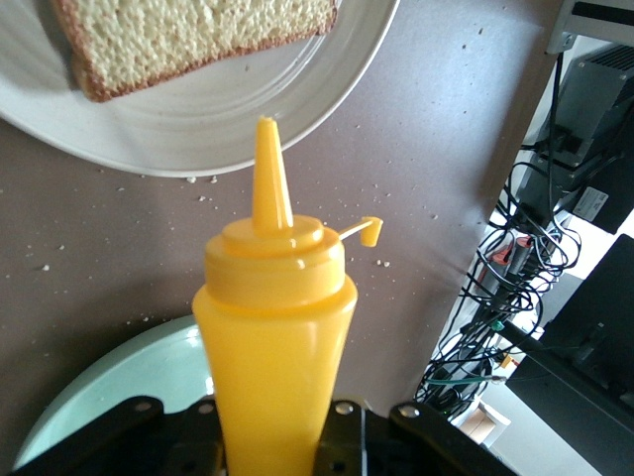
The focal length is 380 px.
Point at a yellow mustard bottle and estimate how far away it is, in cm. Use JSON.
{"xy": [273, 304], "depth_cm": 8.6}
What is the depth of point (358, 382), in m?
0.567
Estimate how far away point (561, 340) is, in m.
0.712
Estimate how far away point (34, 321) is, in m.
0.190
